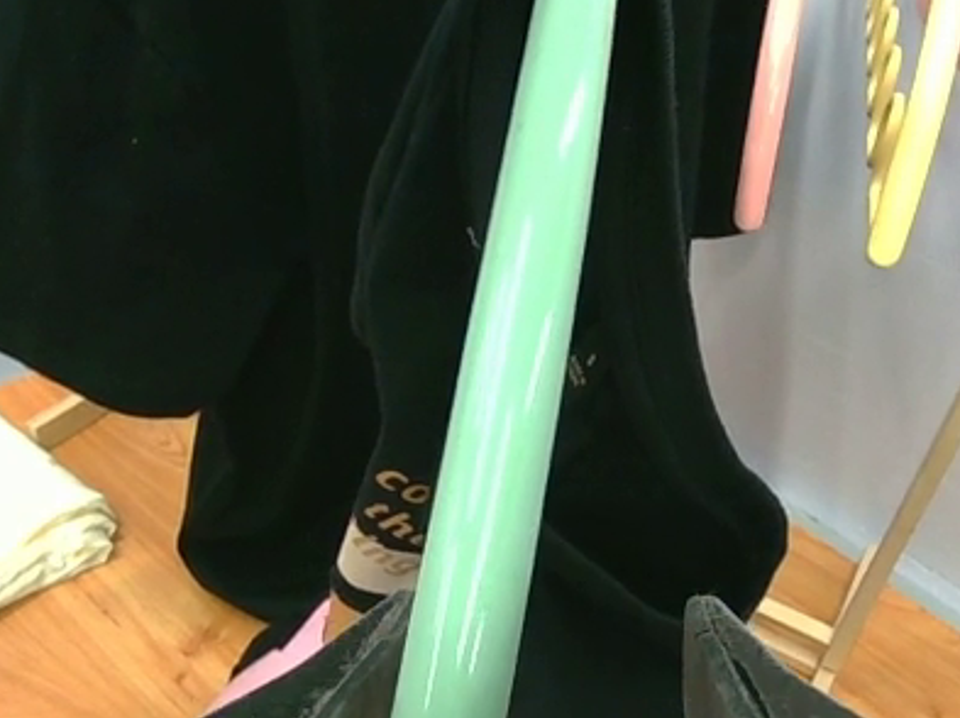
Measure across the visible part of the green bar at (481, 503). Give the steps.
Real span ~ 1.2 cm
Edge pixels: (437, 495), (540, 514)
Apparent span = sqrt((540 - 437)**2 + (514 - 495)**2) = 105 px
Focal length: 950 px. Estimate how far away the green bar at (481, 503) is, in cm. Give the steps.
Depth = focal length * real span / apparent span = 950 * 1.2 / 105 = 10.9 cm
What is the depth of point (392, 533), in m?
0.33
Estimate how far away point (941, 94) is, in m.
0.28
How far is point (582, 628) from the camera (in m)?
0.32
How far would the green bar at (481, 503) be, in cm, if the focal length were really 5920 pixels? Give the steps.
Depth = focal length * real span / apparent span = 5920 * 1.2 / 105 = 67.7 cm
